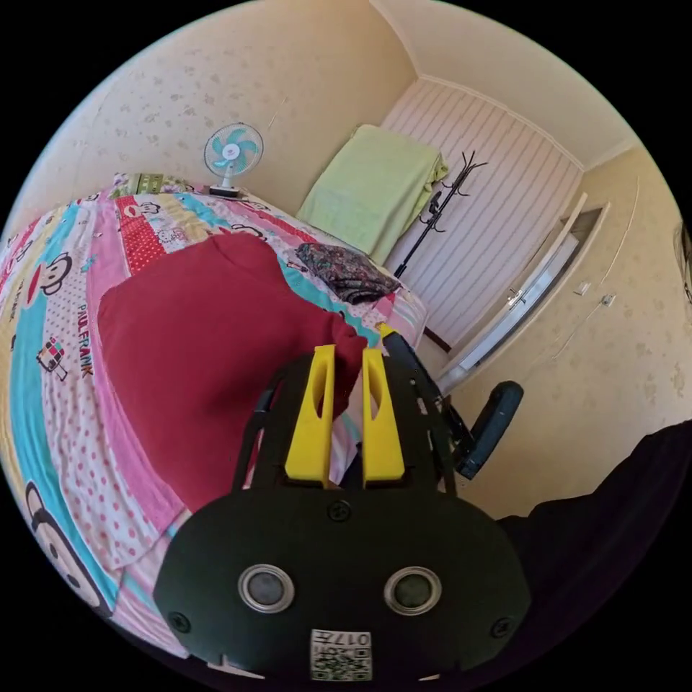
Quick one: depth of the spot at pixel x=517, y=318 (centimetres)?
Answer: 162
Say how far the spot at pixel x=517, y=318 is from the spot at pixel x=390, y=196. I need it in centimetres.
Answer: 183
Under 100 cm from the camera, the spot at pixel x=509, y=282?
Answer: No
Compute the depth of the spot at pixel x=426, y=244 in camera coordinates. I need it in centimetres.
Answer: 233
